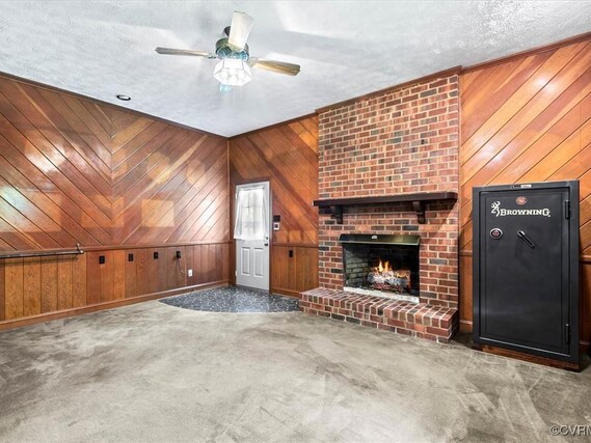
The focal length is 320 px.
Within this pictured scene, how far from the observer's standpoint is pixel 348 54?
3.16 m

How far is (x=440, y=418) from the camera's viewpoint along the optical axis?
1960mm

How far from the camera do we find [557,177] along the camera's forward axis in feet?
10.0

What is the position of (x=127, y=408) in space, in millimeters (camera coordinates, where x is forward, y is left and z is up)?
(2001, 1092, -1212)

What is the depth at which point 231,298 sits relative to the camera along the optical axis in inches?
195

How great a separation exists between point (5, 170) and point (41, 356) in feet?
6.91

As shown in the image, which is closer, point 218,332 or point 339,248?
point 218,332

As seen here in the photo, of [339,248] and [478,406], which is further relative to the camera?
[339,248]

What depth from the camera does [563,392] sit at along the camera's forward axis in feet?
7.45

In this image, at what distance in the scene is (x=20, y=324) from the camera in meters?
3.47

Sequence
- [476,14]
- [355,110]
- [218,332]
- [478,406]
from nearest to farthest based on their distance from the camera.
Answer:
[478,406] < [476,14] < [218,332] < [355,110]

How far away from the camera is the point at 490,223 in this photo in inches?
113

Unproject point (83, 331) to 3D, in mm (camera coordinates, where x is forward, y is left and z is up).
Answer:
(3368, 2328, -1209)

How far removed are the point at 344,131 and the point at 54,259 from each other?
408 cm

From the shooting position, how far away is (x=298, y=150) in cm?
502

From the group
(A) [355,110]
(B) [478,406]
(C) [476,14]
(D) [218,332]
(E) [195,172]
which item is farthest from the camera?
(E) [195,172]

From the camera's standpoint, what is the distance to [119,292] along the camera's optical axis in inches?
174

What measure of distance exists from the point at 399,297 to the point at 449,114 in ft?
7.14

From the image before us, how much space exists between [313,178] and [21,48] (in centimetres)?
362

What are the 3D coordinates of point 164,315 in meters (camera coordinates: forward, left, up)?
(3.98, 1.68, -1.21)

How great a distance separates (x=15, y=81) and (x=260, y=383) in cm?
421

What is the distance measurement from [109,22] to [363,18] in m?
2.11

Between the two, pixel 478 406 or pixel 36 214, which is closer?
pixel 478 406
